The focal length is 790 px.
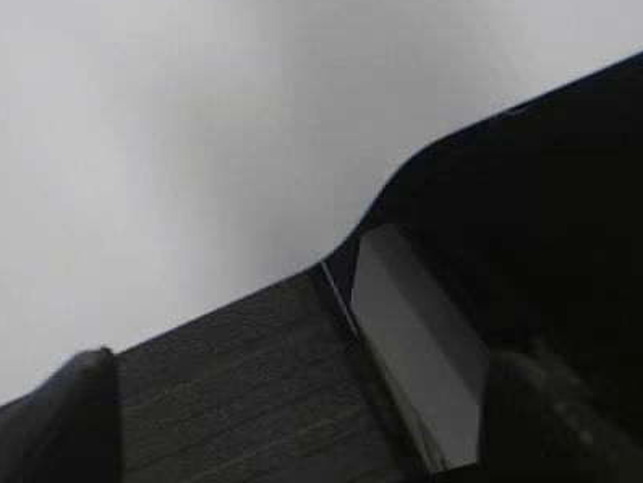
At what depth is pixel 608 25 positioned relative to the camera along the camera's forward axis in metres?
0.262

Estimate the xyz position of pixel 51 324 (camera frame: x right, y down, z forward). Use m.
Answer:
(-0.096, 0.029, 0.280)

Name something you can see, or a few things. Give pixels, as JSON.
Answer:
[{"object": "pale grey slab", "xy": [412, 355]}]

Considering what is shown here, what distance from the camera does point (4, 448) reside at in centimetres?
8.8

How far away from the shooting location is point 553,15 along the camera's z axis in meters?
0.259

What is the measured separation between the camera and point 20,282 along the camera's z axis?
274mm

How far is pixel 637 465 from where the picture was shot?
3.49 inches

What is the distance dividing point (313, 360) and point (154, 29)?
109.3cm

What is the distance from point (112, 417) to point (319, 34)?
17.1cm

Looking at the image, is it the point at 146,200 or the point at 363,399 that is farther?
the point at 363,399

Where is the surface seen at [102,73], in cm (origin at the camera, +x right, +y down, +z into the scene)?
(-7.1, -5.5, 25.4)

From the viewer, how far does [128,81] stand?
255 millimetres

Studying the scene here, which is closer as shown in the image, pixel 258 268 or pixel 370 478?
pixel 258 268

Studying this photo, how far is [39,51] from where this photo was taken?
250mm

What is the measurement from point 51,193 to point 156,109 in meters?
0.046

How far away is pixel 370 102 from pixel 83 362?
172mm

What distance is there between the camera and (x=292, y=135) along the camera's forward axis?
26.5cm

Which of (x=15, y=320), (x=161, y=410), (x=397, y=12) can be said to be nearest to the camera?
(x=397, y=12)
